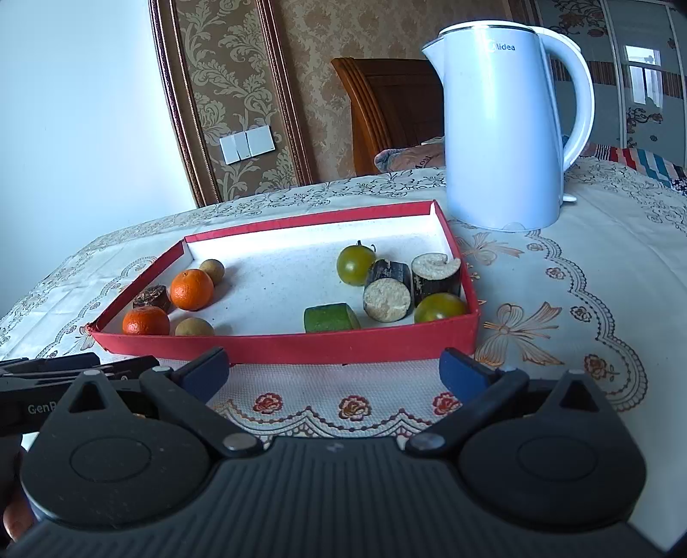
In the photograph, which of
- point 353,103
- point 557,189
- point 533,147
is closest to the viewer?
point 533,147

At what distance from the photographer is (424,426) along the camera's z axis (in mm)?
147

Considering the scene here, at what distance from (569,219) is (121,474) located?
0.42 meters

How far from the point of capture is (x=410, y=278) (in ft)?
0.73

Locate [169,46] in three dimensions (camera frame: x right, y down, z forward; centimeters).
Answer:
(-49.0, -67.4, 68.8)

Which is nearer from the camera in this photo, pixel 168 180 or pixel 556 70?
pixel 168 180

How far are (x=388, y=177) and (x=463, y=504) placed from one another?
0.58 meters

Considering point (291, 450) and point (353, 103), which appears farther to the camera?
point (353, 103)

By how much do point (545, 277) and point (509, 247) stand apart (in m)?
0.06

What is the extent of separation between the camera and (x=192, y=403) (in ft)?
0.22

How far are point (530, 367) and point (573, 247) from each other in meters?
0.17

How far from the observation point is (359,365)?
0.19 meters

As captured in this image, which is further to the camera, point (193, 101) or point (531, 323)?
point (193, 101)

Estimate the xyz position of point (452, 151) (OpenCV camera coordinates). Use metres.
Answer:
(0.137, -0.137, 0.333)

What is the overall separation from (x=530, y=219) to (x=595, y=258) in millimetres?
90

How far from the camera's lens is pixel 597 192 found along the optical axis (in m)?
0.35

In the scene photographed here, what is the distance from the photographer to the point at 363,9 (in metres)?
1.05

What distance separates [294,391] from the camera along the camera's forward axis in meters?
0.18

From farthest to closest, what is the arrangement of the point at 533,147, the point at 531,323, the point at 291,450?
the point at 533,147 > the point at 531,323 > the point at 291,450

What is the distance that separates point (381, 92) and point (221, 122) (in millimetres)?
633

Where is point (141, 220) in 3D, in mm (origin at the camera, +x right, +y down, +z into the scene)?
(-615, -163, 892)

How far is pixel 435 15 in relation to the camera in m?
1.27

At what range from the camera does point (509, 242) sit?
0.932ft
